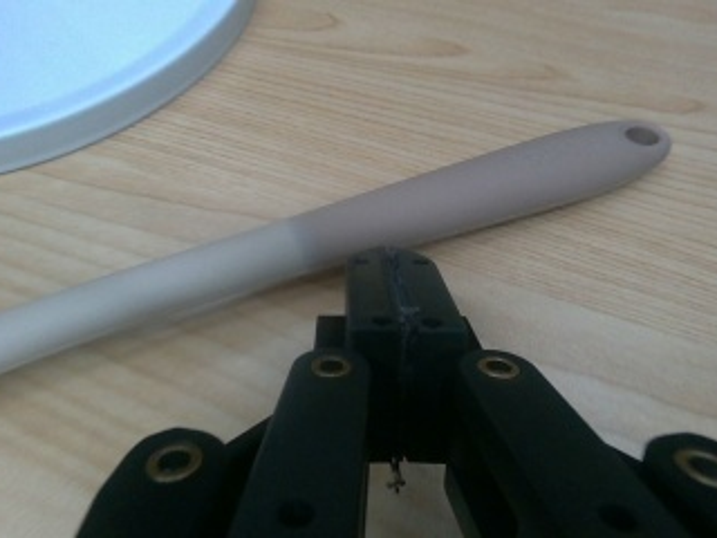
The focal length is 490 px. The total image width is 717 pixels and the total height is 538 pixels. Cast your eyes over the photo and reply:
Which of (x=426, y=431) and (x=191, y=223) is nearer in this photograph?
(x=426, y=431)

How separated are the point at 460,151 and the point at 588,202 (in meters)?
0.042

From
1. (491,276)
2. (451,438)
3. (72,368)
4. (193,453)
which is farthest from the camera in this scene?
(491,276)

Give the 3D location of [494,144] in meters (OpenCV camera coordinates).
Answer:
(0.044, -0.040, 0.160)

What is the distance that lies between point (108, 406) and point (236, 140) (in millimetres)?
88

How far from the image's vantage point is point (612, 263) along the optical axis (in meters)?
0.139

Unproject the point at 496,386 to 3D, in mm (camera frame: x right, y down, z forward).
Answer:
(19, 16, 69)

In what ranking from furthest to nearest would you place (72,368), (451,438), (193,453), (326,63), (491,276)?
(326,63)
(491,276)
(72,368)
(451,438)
(193,453)

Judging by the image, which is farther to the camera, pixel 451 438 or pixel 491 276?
pixel 491 276

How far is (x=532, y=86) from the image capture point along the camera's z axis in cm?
17.6

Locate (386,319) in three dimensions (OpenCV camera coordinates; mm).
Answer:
(5, 8, 81)

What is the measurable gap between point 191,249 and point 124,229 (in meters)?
0.028

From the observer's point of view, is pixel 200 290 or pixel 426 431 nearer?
pixel 426 431

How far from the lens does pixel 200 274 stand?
0.119 metres

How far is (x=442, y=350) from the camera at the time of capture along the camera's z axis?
78 millimetres

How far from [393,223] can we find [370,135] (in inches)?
2.04

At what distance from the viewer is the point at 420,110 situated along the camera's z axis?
0.167m

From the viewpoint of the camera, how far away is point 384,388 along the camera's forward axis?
79 mm

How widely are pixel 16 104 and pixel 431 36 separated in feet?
0.478

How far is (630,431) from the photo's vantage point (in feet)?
0.379

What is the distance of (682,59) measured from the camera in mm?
188

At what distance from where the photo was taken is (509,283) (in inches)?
5.27
